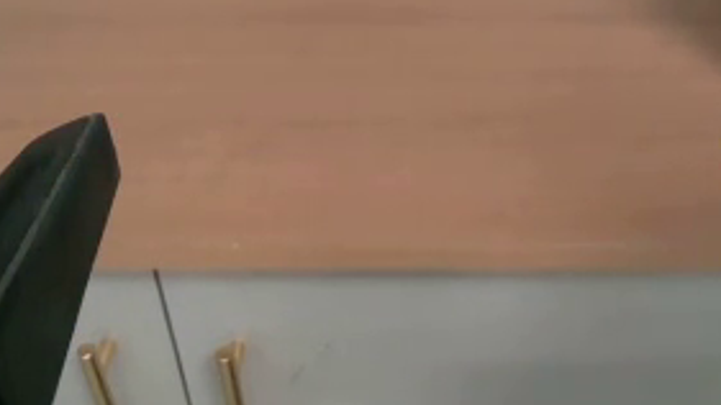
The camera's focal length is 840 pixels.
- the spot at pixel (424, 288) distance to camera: 45.5 cm
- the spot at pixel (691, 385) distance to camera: 51.6 cm
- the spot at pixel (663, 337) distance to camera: 48.3 cm
